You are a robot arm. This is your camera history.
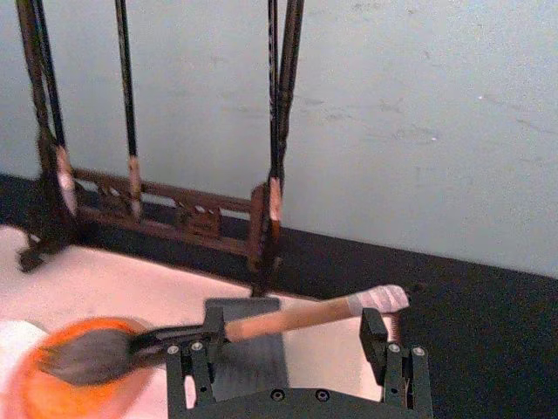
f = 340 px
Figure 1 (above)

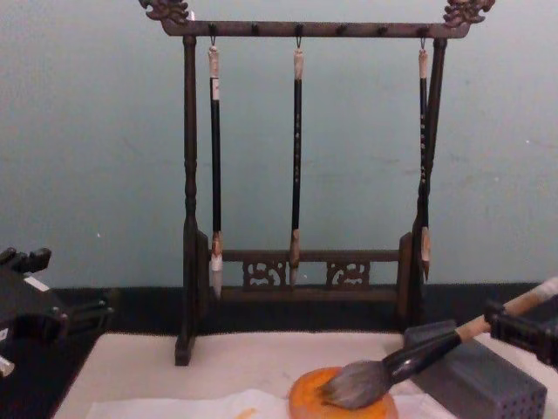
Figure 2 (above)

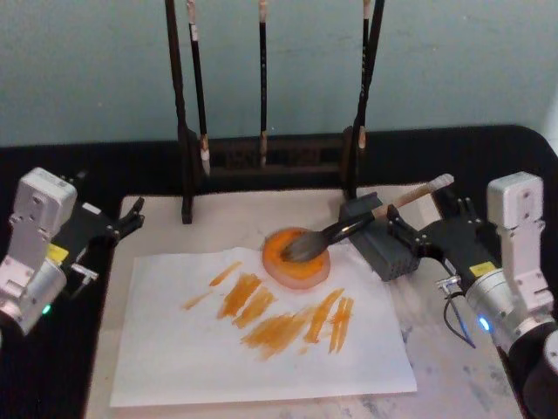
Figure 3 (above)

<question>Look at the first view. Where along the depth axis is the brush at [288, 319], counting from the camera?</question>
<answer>The brush at [288, 319] sits about 21 centimetres away.</answer>
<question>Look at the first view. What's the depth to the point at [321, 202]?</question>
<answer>48 centimetres.</answer>
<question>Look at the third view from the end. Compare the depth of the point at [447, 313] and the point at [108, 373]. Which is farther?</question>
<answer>The point at [447, 313], I'd say.</answer>
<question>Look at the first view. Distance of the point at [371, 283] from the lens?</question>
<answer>Around 40 centimetres.</answer>
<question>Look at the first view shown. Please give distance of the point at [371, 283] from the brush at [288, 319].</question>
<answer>It comes to 21 centimetres.</answer>
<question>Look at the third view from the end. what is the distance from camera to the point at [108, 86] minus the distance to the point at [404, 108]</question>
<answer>9 centimetres, approximately.</answer>
